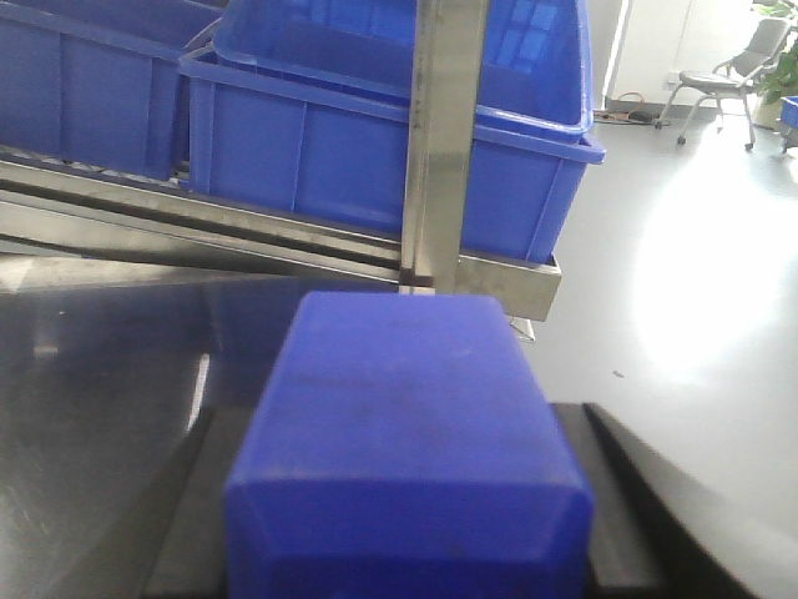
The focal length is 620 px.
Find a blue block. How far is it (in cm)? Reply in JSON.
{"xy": [405, 468], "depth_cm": 7.3}
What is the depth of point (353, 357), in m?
0.099
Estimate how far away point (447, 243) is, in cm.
66.4
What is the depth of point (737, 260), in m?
2.495
